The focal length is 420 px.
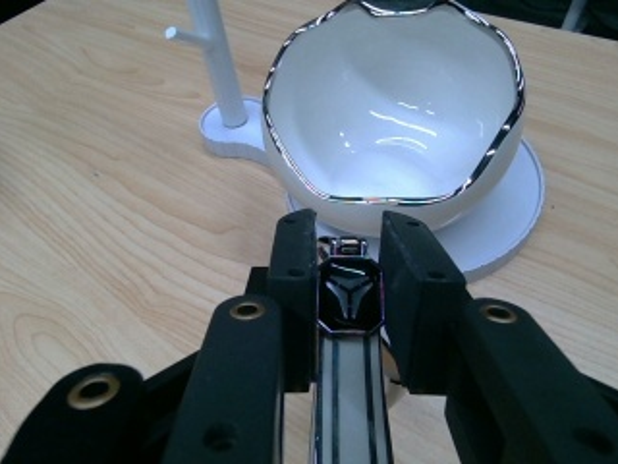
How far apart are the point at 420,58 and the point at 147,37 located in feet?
1.115

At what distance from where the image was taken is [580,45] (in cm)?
36.7

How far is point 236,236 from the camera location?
28.3cm

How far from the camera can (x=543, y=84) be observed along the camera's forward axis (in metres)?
0.342

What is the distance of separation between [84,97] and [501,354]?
448 millimetres

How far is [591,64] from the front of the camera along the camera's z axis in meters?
0.350

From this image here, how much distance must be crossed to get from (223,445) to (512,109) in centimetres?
19.6

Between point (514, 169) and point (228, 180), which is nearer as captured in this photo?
point (514, 169)

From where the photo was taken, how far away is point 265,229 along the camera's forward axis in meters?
0.283

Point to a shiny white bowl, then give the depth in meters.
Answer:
(398, 107), 0.272 meters

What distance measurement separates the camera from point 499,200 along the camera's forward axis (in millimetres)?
260

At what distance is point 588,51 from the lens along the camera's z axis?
36.0 cm

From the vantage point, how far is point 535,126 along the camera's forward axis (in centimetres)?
31.3

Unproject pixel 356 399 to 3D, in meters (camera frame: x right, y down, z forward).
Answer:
(0.009, 0.032, 0.080)

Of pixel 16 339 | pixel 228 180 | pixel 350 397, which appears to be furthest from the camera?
pixel 228 180

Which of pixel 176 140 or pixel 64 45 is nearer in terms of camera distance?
pixel 176 140

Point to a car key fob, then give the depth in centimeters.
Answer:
[346, 319], 9.3 centimeters

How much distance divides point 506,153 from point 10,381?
293 mm

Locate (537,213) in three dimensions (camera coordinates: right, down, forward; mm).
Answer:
(138, -11, 250)
